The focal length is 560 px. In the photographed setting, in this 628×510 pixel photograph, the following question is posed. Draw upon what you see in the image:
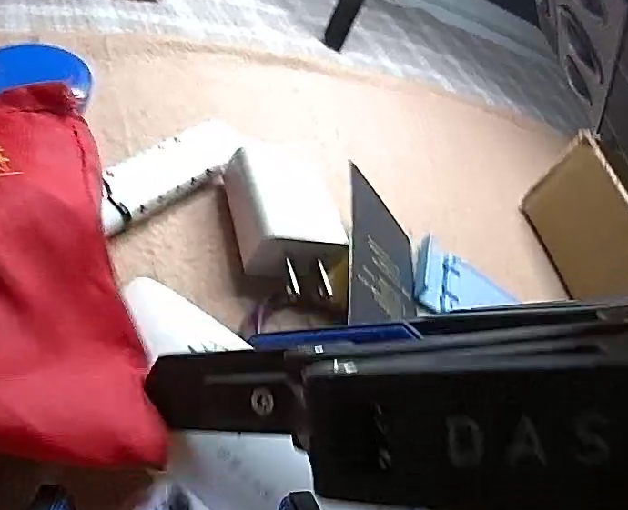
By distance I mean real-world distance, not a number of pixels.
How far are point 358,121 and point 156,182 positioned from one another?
0.141 m

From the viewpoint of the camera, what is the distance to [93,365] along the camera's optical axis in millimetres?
109

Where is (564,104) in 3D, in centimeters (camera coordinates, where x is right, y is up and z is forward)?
(28.0, 17.1, 55.7)

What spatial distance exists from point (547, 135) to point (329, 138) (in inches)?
10.45

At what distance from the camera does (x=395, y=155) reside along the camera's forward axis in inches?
11.58

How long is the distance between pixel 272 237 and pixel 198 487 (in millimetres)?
88

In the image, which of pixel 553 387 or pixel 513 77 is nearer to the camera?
pixel 553 387

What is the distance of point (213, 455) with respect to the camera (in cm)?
12.7

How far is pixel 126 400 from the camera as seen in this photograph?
0.110m

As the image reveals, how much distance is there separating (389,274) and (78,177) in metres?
0.128

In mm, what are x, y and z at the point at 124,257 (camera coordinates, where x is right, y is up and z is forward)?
(-62, 0, 178)

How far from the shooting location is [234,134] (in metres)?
0.228

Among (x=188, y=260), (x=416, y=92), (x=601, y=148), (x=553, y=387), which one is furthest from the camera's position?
(x=416, y=92)

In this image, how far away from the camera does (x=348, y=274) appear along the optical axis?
20.2 cm

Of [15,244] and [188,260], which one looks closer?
[15,244]

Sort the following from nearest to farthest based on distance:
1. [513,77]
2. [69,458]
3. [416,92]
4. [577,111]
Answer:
[69,458] → [416,92] → [513,77] → [577,111]

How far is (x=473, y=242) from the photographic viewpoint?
0.923 ft

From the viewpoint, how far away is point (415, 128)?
0.324m

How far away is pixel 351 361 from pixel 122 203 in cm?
12.8

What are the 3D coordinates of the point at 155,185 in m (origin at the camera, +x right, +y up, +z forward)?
(-0.055, 0.026, 0.191)

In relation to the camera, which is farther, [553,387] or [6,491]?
[6,491]

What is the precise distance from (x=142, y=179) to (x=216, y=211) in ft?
0.105

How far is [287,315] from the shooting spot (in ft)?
0.640
